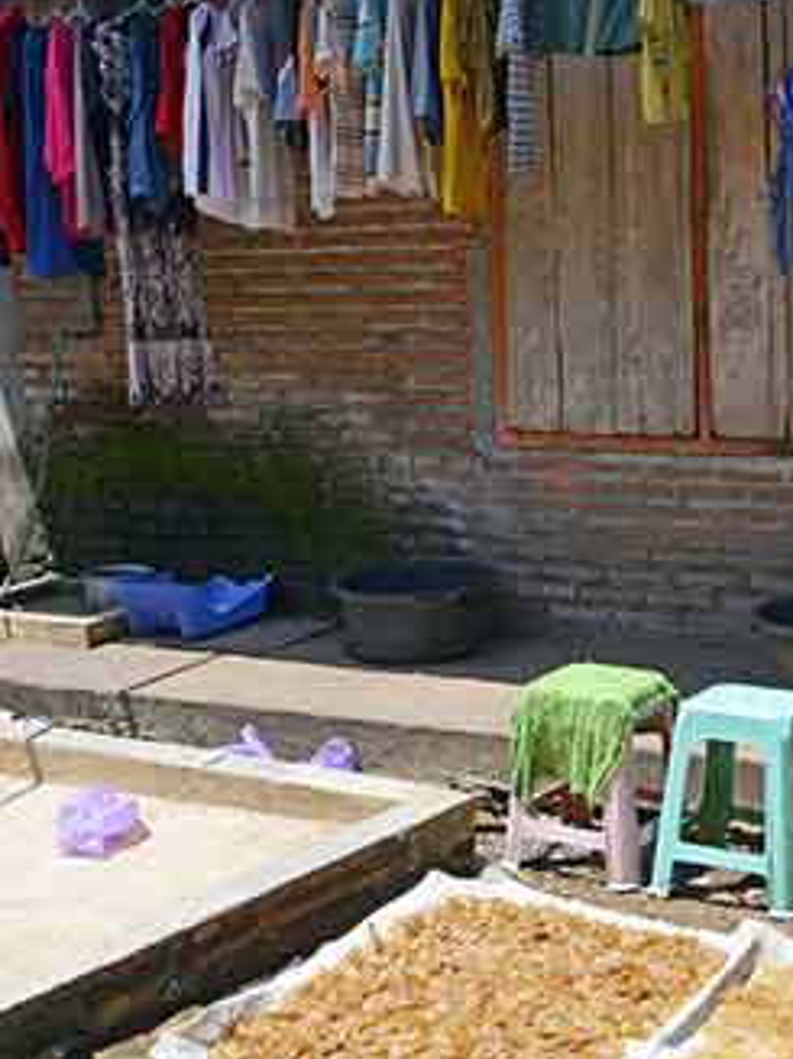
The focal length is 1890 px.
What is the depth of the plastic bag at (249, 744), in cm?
741.0
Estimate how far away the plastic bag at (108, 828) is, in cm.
644.9
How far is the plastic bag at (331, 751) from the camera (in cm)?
721.5
